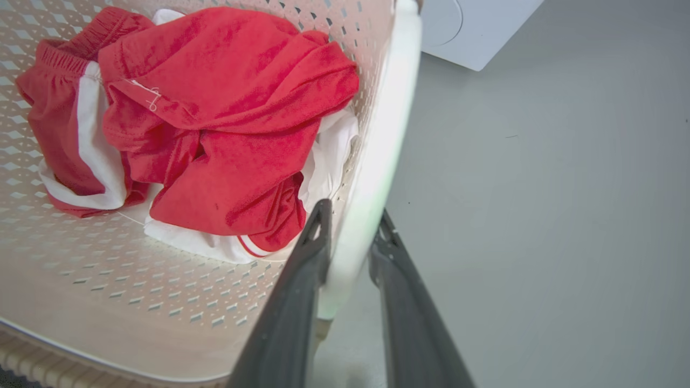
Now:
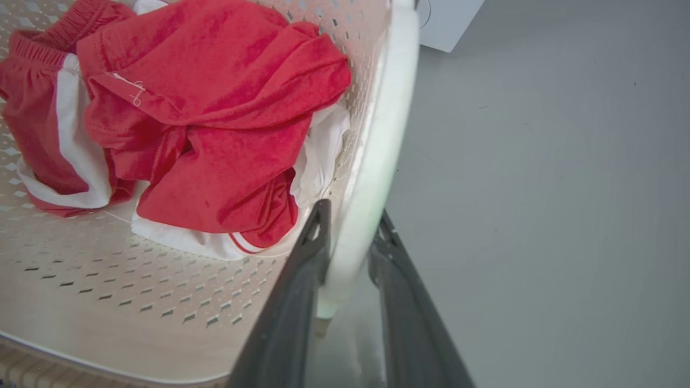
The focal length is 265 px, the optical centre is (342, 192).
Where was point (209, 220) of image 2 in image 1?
moved
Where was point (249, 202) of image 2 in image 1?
moved
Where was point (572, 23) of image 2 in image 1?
out of view
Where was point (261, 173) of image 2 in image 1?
moved
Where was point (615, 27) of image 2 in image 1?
out of view
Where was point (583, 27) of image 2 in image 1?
out of view
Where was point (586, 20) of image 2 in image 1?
out of view
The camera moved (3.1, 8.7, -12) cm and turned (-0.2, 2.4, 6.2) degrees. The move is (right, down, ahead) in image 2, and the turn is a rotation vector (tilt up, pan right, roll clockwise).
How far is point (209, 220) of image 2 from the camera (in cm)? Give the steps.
Same point in image 1: it moved, so can't triangulate
Depth ≈ 20.0 cm
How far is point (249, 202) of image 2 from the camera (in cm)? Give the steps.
Same point in image 1: it moved, so can't triangulate
Depth ≈ 20.4 cm
